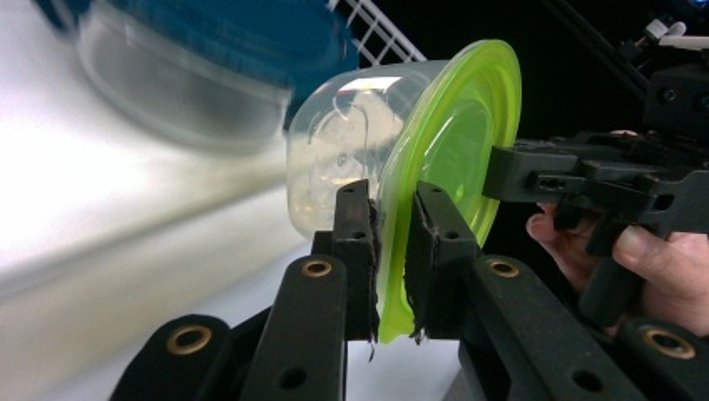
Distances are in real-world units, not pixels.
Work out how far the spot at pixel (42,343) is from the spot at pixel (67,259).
Close to 6.6 centimetres.
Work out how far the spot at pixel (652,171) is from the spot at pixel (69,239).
Close to 40.1 centimetres.
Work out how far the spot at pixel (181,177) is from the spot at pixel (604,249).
Close to 38.7 centimetres.
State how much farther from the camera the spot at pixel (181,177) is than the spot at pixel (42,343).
Something like 14.3 centimetres.
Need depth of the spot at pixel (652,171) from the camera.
Its depth is about 16.3 centimetres.
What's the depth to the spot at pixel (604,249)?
I'd say 18.7 centimetres.
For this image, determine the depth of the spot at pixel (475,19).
Maybe 108.4 centimetres.
